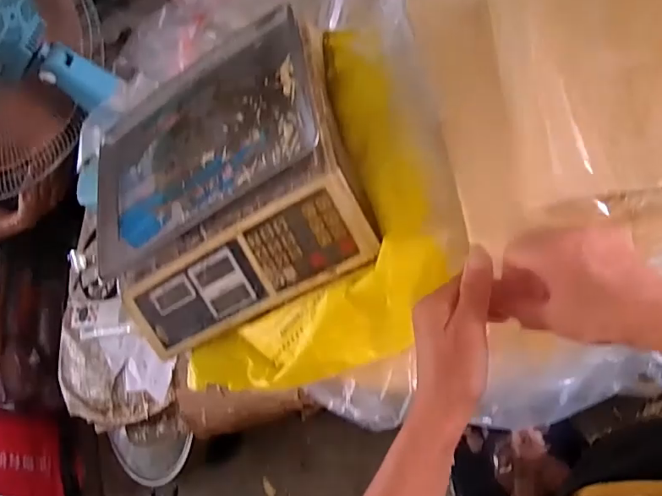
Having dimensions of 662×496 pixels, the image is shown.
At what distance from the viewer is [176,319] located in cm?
60.7

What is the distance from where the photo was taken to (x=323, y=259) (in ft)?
1.749

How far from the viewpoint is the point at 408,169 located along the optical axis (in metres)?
0.518

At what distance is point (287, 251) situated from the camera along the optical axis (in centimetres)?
54.0

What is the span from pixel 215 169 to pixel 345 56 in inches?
8.64

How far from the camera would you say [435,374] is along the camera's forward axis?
31.7 centimetres

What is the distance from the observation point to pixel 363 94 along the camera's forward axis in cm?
58.5

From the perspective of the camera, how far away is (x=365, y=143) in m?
0.577

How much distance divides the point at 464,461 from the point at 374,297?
0.212 m

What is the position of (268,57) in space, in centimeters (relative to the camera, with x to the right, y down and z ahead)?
(-8.3, -21.1, 57.2)

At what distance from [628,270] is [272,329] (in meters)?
0.378

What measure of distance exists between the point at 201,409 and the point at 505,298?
19.08 inches

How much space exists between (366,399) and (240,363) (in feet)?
0.636

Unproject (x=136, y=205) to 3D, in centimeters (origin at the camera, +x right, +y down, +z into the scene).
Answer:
(-24.5, -4.8, 61.0)

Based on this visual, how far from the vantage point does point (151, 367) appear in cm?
71.4

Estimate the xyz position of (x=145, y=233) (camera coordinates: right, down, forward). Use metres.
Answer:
(-0.222, -0.015, 0.586)

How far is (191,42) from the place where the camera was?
74.0 cm

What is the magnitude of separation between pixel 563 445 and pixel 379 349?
227 millimetres
